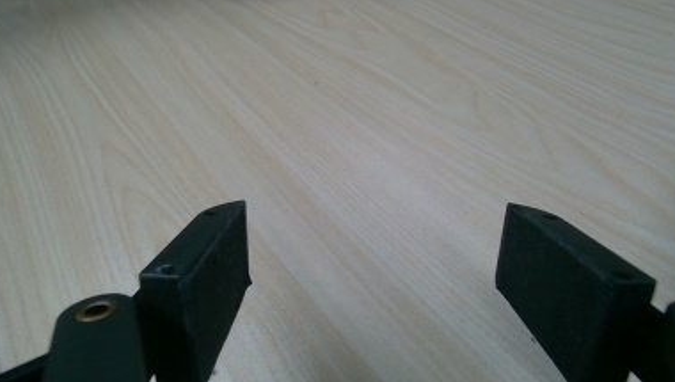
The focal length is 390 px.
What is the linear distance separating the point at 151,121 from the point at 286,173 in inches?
3.74

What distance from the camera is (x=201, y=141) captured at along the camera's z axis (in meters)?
0.21

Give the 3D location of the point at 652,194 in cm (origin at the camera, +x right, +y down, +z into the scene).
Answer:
(13.8, 0.2, 16.9)

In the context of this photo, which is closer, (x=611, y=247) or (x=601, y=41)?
(x=611, y=247)

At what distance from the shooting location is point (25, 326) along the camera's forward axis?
15.0cm

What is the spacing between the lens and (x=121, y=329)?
0.193ft

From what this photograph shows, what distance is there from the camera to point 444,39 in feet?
0.85

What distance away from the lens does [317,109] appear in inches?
8.72

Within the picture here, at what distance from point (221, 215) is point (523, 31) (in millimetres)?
254

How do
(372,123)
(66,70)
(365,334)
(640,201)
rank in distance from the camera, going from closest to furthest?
(365,334), (640,201), (372,123), (66,70)

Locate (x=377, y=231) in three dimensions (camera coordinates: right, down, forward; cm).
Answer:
(1.7, 1.8, 16.7)

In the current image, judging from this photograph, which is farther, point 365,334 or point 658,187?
point 658,187

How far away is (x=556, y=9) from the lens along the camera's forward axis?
0.897ft

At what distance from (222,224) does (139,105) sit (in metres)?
0.19

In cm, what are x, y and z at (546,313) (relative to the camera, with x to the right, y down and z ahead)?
(4.4, 2.6, 8.2)

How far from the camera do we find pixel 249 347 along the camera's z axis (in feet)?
0.46

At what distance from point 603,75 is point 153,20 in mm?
318

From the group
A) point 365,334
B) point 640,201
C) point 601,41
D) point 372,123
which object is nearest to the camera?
point 365,334

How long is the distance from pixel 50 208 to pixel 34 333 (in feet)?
0.21

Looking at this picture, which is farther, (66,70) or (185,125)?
(66,70)

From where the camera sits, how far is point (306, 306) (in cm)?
14.8

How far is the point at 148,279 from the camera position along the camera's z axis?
0.07 meters

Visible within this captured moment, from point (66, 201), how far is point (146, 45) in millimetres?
145
